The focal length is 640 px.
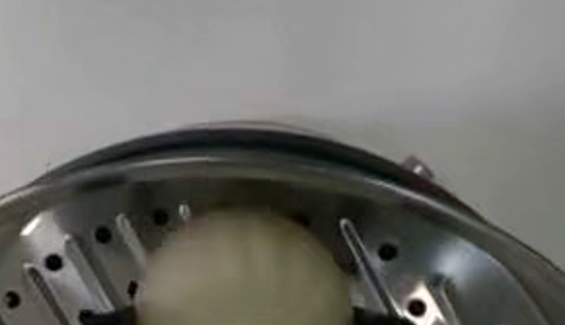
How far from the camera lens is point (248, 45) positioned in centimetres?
37.7

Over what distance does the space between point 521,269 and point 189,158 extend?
10.6 centimetres

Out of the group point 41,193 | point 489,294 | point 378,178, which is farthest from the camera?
point 489,294

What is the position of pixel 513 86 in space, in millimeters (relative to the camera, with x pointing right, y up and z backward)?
(133, 44, -388)

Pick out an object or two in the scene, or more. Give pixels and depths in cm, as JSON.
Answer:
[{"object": "baozi", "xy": [242, 298], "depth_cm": 21.8}]

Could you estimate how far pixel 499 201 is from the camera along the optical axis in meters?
0.39

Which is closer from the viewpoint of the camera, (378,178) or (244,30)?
(378,178)

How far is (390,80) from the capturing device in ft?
1.26

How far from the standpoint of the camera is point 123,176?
0.20 metres

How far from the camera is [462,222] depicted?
0.18 m

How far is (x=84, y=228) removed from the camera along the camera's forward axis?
23.6 cm

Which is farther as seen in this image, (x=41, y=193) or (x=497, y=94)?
(x=497, y=94)

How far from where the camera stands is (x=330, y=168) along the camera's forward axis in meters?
0.17

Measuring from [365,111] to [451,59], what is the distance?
5.8 centimetres

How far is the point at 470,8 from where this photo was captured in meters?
0.38

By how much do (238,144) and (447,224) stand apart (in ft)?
0.20

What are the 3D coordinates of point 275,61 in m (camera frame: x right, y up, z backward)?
(-0.005, 0.060, -0.379)

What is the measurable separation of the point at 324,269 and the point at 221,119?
169 mm
